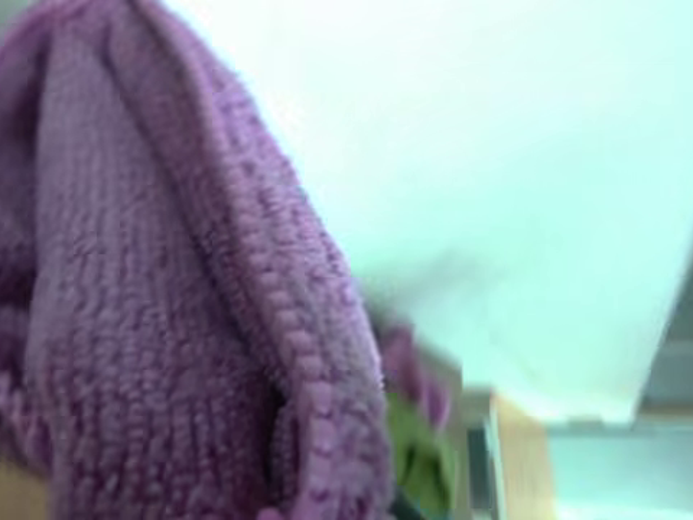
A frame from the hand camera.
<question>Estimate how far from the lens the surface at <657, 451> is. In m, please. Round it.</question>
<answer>Roughly 2.25 m.</answer>
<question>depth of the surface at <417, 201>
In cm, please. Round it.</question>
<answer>About 40 cm.</answer>
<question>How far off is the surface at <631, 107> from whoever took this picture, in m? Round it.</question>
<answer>That's 0.31 m.</answer>
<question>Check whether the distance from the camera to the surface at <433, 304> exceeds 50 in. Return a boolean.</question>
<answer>False</answer>
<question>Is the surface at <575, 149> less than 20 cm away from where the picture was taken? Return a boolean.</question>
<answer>False</answer>
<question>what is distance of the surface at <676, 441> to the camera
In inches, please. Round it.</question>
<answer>It's roughly 88 in from the lens.</answer>
